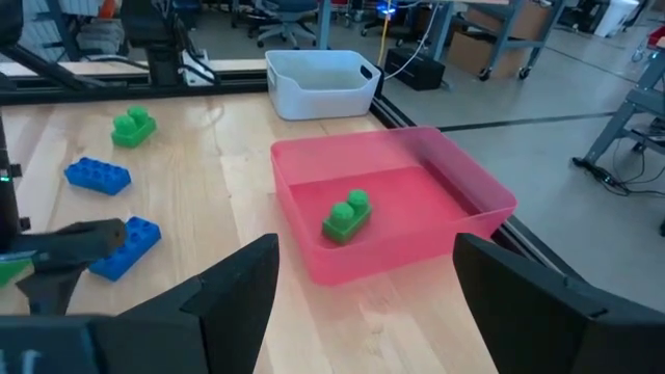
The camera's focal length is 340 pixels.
**Question:** If something were placed exactly halfway between the green block at (347,218) and the blue block at (111,266), would it appear to the left of the green block at (347,218)?
**Answer:** yes

**Question:** If this photo were printed on thin paper and viewed through the back against a light, would the green block at (347,218) appear to the right or left of the blue block at (111,266)?
**Answer:** left

